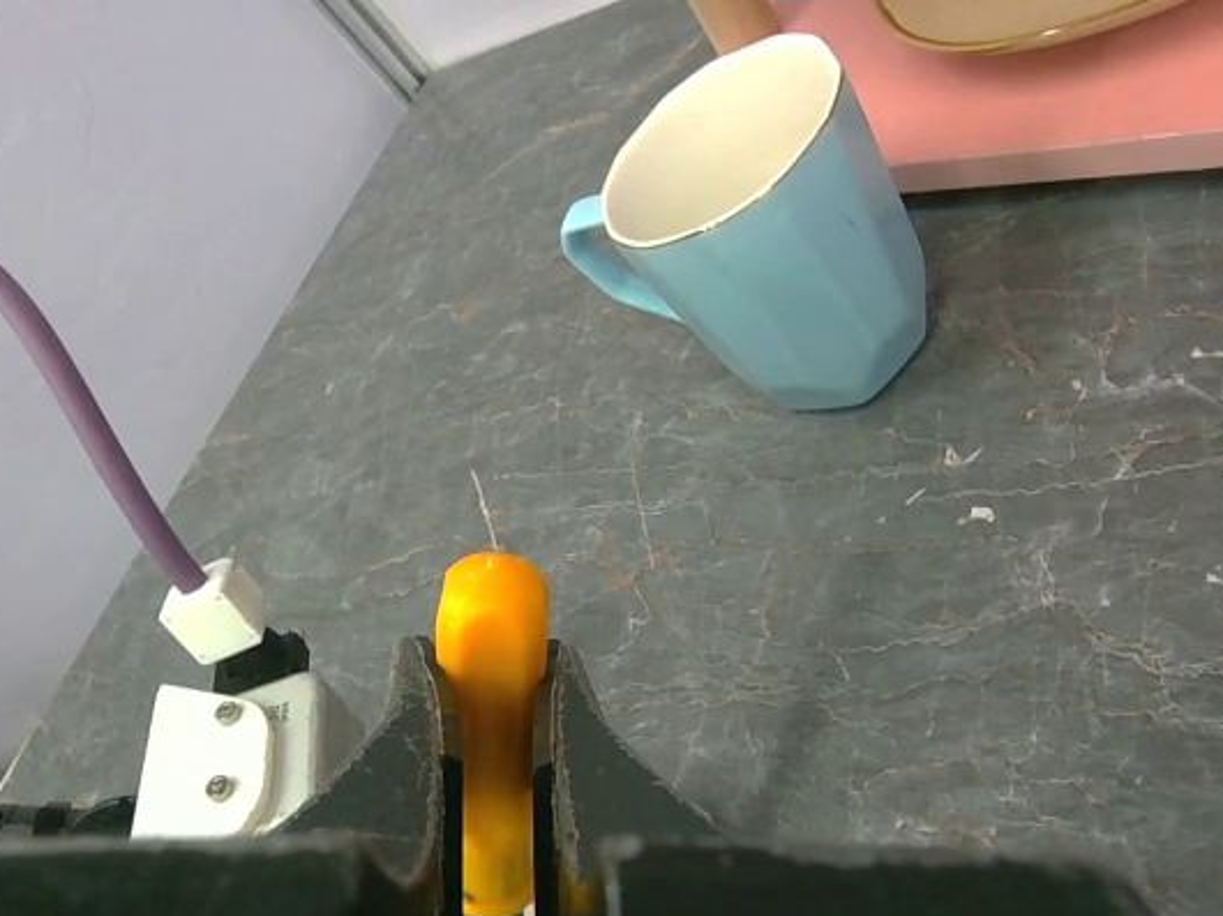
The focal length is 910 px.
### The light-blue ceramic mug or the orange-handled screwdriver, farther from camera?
the light-blue ceramic mug

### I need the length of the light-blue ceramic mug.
12.3 cm

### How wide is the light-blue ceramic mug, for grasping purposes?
8.0 cm

